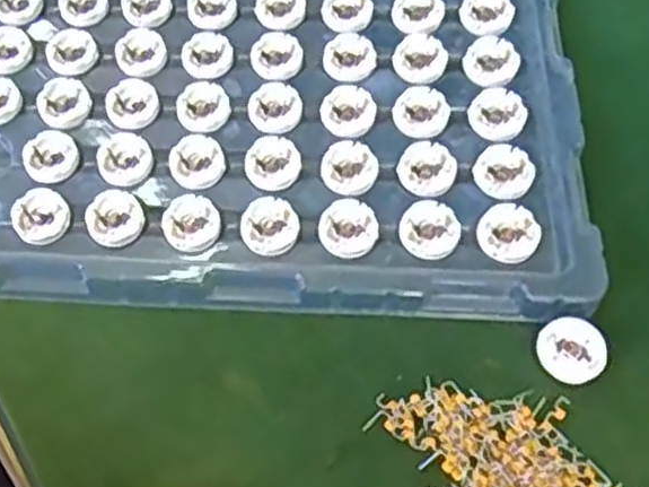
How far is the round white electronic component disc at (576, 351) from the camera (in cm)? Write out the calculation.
Edge pixels: (535, 351), (608, 351)
Real size ≈ 2.7 cm
Apparent size = 608 - 535 = 73 px
Focal length ≈ 830 px
Distance = focal length · real size / apparent size = 830 · 2.7 / 73 = 30.7 cm
